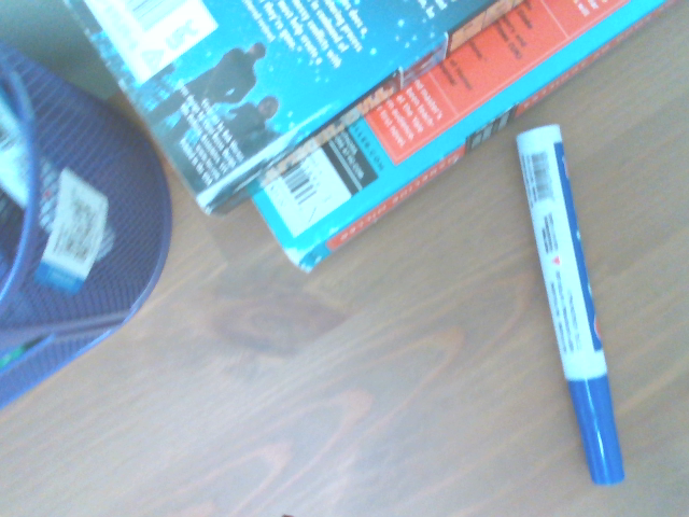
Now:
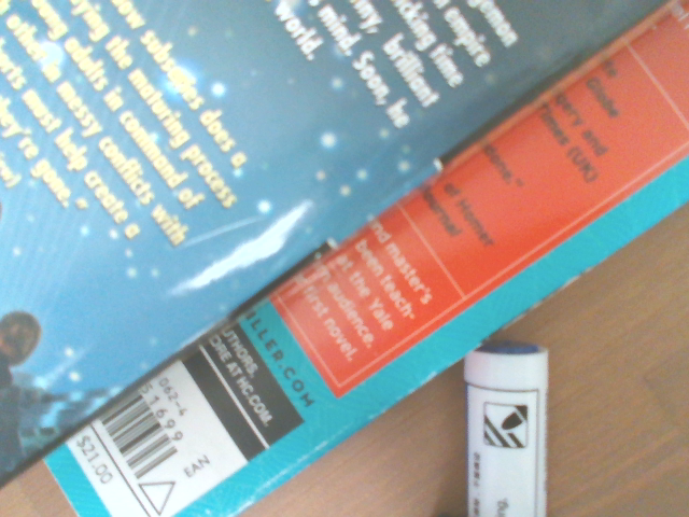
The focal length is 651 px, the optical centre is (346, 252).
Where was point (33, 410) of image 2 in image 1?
[272, 140]
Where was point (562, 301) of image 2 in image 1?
[511, 140]
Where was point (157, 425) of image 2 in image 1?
[308, 179]
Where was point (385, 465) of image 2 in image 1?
[415, 229]
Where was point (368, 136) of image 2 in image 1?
[417, 21]
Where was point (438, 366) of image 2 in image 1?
[445, 150]
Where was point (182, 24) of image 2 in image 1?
out of view
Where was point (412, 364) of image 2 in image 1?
[433, 148]
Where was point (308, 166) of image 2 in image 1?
[392, 34]
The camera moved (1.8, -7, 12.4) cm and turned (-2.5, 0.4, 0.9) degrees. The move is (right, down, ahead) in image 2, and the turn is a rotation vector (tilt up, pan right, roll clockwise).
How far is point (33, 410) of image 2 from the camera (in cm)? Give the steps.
Match in image 1: (272, 140)
Lens distortion: small
Corrected for the turn = (272, 140) rotated by (2.5, -0.4, -0.9) degrees = (265, 112)
Disparity in y = 112 - 410 = -298 px
Pixels from centre = 112 - 252 = -140 px
Depth = (focal length * move down - pixels from centre * move ahead) / disparity = (651 * (-7) - (-140) * 12.4) / (-298) = (-4557 - (-1736)) / (-298) = -2821 / (-298) = 9.5 cm
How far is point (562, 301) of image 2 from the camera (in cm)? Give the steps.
Match in image 1: (511, 140)
Lens distortion: small
Corrected for the turn = (511, 140) rotated by (2.5, -0.4, -0.9) degrees = (506, 108)
Disparity in y = 108 - 301 = -193 px
Pixels from centre = 108 - 252 = -144 px
Depth = (focal length * move down - pixels from centre * move ahead) / disparity = (651 * (-7) - (-144) * 12.4) / (-193) = (-4557 - (-1785.6)) / (-193) = -2771.4 / (-193) = 14.4 cm
